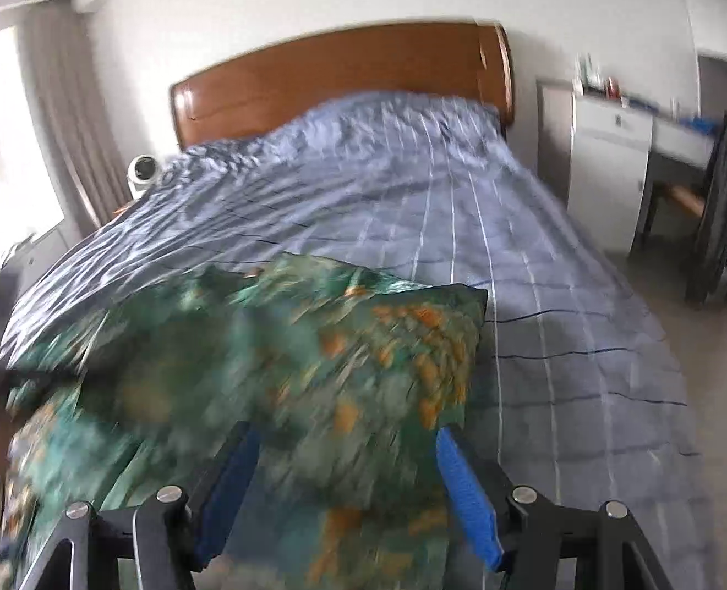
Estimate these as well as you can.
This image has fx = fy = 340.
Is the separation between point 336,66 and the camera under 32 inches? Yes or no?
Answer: no
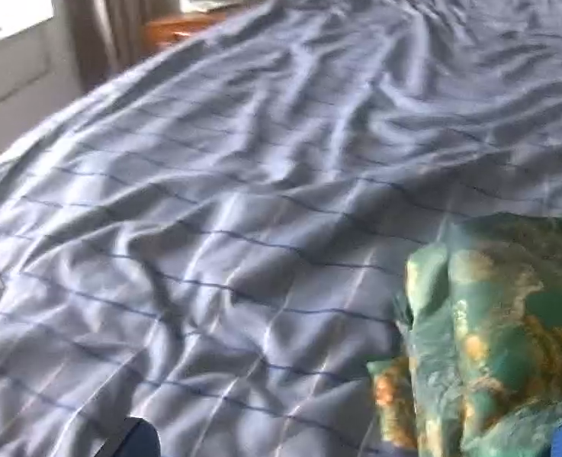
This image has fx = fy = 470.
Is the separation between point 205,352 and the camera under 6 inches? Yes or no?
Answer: no
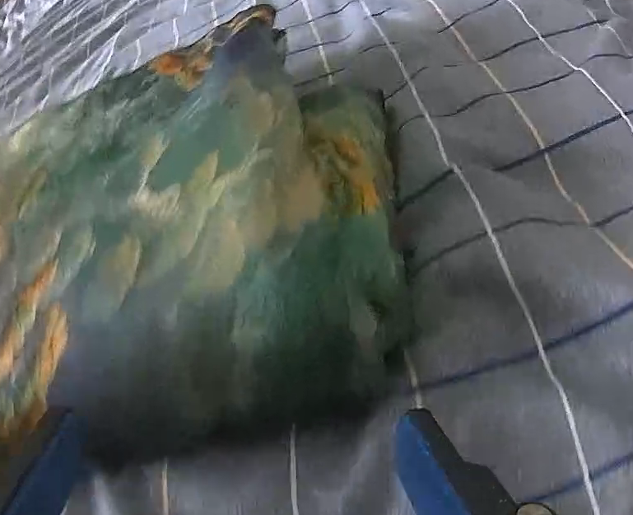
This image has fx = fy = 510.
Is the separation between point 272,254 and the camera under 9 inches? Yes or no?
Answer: yes
